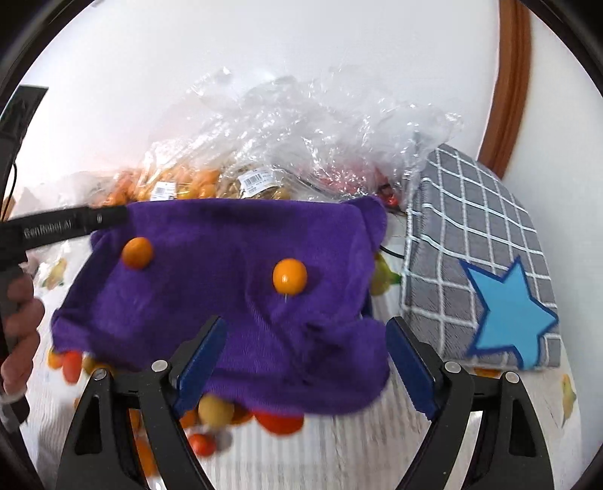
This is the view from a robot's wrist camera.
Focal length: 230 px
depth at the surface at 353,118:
23.6cm
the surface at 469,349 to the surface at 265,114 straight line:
38.7cm
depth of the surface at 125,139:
32.5cm
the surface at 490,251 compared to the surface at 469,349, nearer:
The surface at 469,349
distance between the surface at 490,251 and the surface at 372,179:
17.8cm
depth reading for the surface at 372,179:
27.1cm
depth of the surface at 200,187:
30.9cm
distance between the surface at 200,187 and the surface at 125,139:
25.9cm
